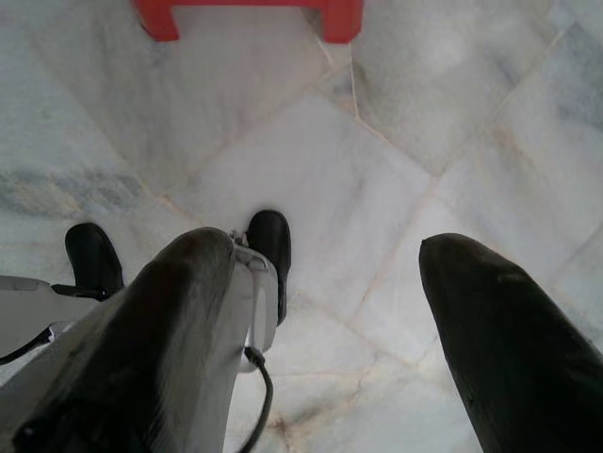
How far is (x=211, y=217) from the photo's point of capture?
2.083 feet

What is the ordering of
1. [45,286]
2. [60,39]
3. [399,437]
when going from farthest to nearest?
1. [399,437]
2. [60,39]
3. [45,286]

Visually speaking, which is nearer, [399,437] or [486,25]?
[486,25]

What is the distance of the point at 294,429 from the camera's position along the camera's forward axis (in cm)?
69.2

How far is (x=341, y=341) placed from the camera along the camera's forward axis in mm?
670

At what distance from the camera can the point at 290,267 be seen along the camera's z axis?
64.9cm

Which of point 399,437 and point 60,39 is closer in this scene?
point 60,39

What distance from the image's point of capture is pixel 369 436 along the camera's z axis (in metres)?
0.694

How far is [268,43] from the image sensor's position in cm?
59.5

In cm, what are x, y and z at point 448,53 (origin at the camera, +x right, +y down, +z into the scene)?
(24.3, -27.1, 60.7)

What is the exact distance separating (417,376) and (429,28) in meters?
0.582

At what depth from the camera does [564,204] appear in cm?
64.1

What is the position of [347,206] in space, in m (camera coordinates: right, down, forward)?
(0.084, -0.029, 0.640)

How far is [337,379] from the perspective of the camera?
679 mm

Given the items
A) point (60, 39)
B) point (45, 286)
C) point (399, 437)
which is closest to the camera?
point (45, 286)

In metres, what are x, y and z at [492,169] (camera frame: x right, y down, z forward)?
(0.323, -0.089, 0.630)

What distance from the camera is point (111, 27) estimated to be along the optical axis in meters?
0.589

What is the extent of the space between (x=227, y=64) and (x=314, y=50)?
0.450 ft

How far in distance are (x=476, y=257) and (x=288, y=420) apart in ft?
2.300

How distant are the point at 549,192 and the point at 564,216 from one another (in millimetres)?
50

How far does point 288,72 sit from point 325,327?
0.425m

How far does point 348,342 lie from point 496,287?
63.3 cm

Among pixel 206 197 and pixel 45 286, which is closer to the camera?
pixel 45 286
